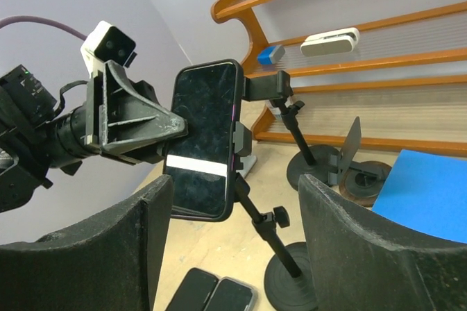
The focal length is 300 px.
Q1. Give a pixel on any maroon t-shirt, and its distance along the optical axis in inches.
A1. I can't see the maroon t-shirt here.

Q2. what sideways move puts the gripper in line with the phone at (202,141)? Answer in inches. Tell me briefly.
A2. For the phone at (202,141): 1.2 inches to the left.

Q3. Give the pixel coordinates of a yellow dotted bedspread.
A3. I can't see the yellow dotted bedspread here.

